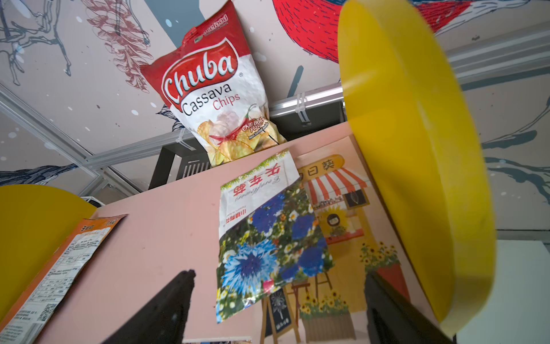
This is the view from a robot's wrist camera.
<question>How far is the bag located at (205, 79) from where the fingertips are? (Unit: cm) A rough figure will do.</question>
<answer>29</answer>
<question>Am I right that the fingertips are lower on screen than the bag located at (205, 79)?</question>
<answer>yes</answer>
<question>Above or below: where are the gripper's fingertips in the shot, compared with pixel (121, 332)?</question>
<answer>above</answer>
